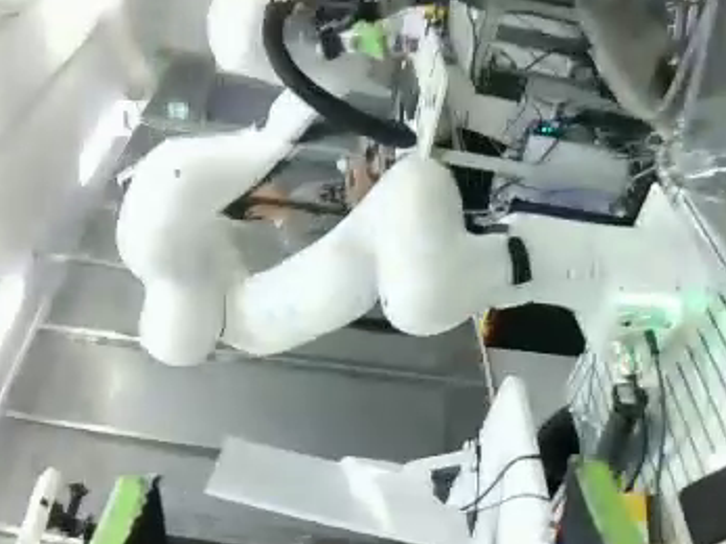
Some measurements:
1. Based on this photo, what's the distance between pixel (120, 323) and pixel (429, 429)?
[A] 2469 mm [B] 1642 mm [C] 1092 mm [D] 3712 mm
[B] 1642 mm
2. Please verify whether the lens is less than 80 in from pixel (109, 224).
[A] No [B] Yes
[A] No
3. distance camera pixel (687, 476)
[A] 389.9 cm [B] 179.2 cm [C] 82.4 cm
[C] 82.4 cm
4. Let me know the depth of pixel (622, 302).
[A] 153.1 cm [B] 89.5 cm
[B] 89.5 cm
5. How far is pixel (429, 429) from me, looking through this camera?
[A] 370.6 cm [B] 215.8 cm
[A] 370.6 cm
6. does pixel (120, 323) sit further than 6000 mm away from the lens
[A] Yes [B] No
[B] No
